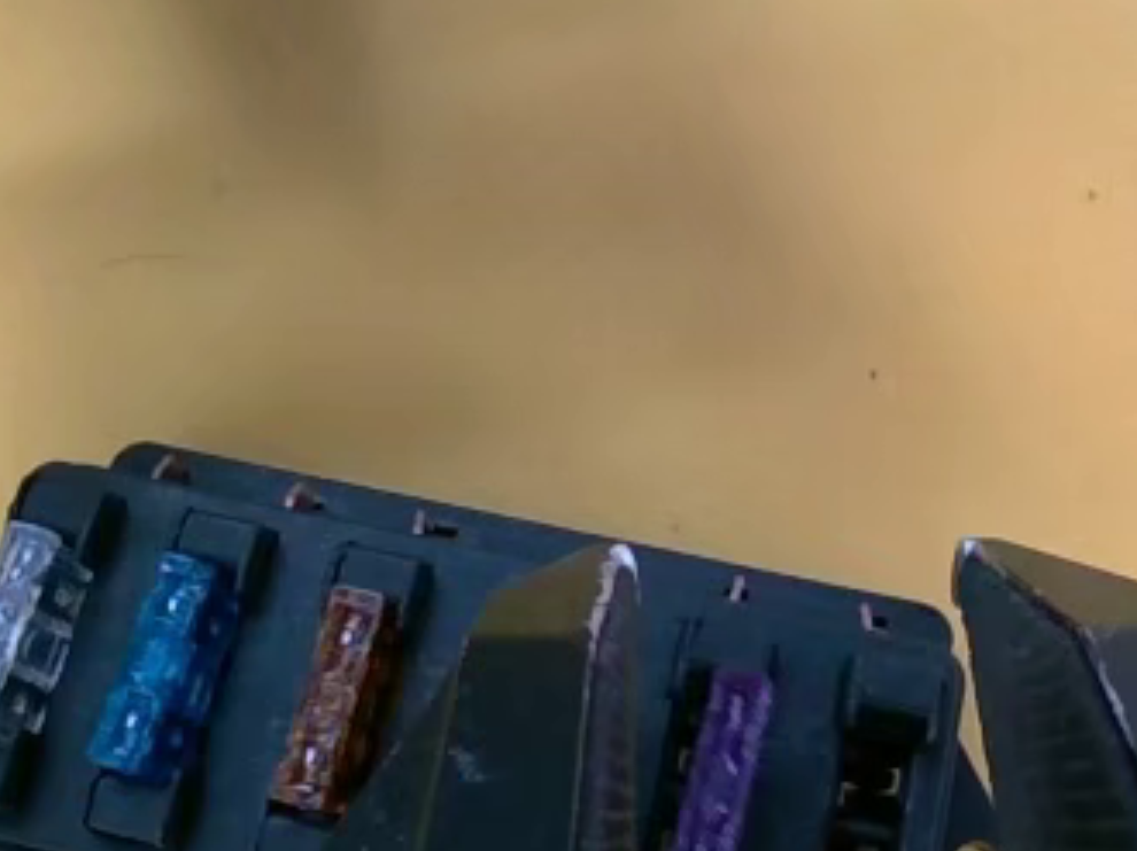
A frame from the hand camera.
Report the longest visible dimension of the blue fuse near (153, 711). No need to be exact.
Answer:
0.02 meters.
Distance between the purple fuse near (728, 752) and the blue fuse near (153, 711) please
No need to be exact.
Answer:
0.05 meters.
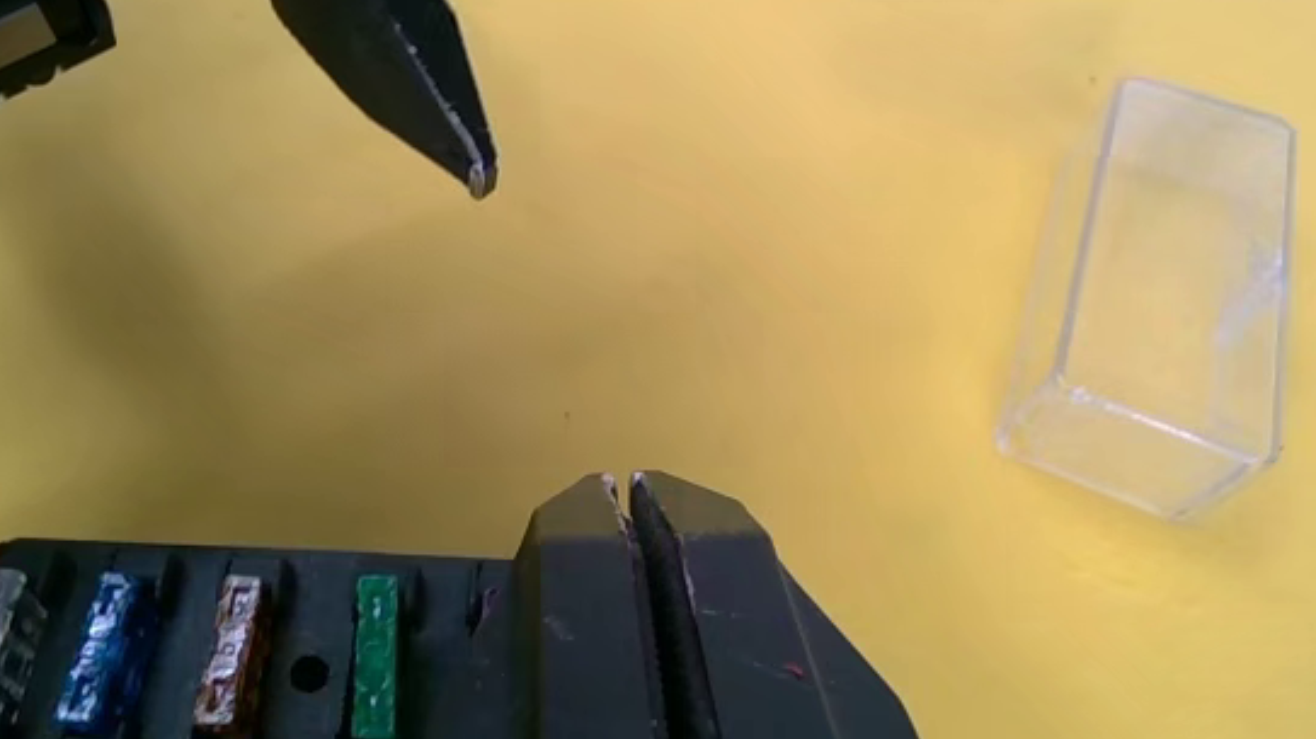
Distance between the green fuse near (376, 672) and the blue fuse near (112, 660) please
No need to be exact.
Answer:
0.03 meters.
